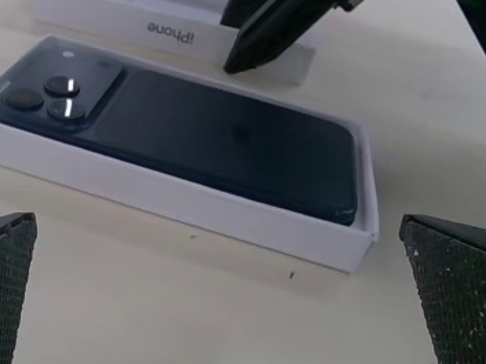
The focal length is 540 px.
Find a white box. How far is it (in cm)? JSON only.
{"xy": [322, 241], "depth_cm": 21.0}
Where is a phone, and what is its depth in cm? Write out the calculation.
Position in the image: (98, 110)
Opposite edges: (12, 75), (355, 180)
Size in the image = √((355 - 12)² + (180 - 75)²) = 359 px
True size ≈ 15.6 cm
Distance = focal length · true size / size in the image = 540 · 15.6 / 359 = 23.5 cm
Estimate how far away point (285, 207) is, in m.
0.21
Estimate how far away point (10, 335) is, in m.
0.09
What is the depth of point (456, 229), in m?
0.09
